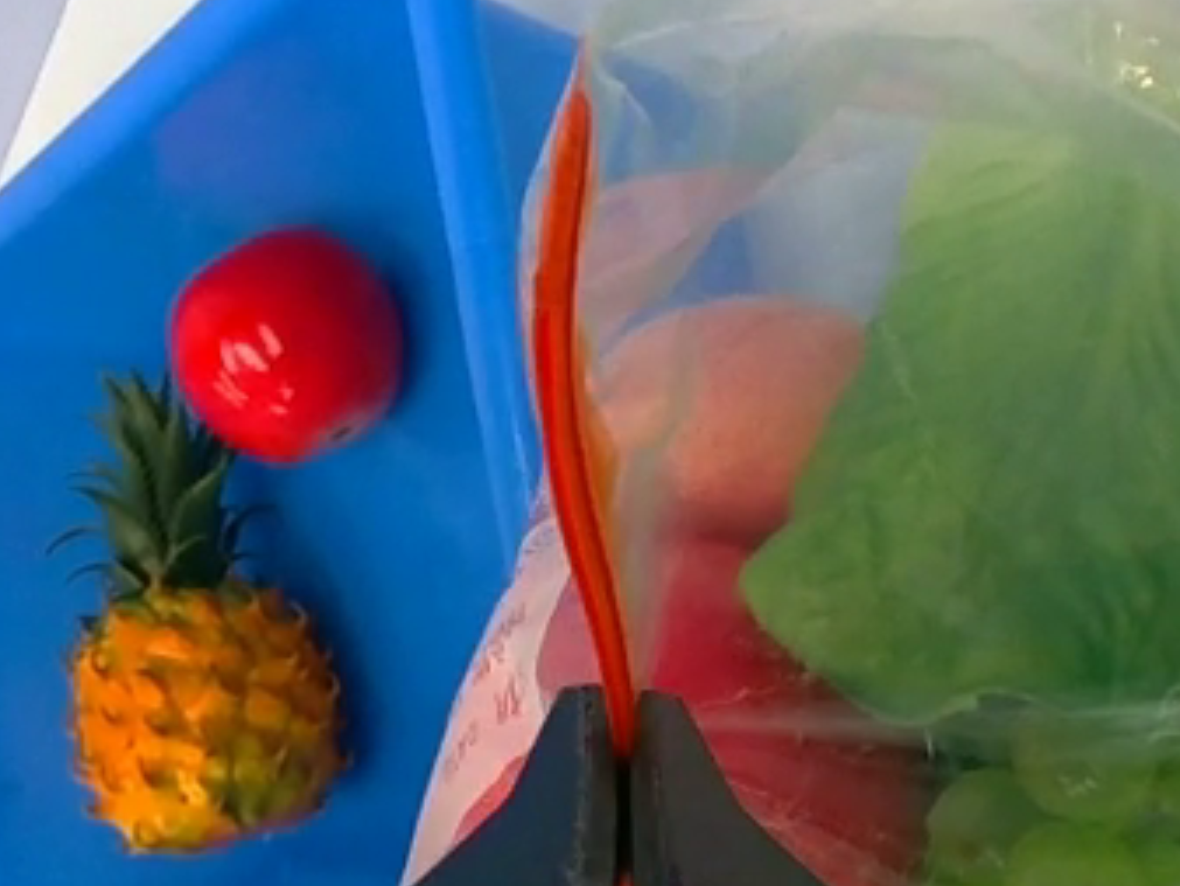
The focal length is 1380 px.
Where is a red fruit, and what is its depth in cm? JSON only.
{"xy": [288, 323], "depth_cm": 46.3}
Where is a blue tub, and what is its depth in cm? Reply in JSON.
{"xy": [341, 92], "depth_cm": 39.2}
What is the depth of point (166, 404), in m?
0.556
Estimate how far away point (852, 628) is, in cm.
19.7
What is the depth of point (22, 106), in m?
0.730
